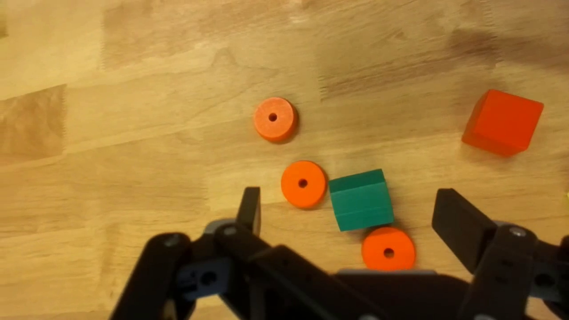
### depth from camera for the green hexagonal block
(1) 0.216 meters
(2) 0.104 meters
(1)

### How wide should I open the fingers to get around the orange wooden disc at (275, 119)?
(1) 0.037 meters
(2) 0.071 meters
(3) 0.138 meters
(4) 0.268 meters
(1)

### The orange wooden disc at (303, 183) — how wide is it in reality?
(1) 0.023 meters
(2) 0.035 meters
(2)

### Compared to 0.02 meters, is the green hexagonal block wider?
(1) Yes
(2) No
(1)

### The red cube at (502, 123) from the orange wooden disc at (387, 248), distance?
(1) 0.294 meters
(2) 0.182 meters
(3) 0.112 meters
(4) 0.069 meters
(3)

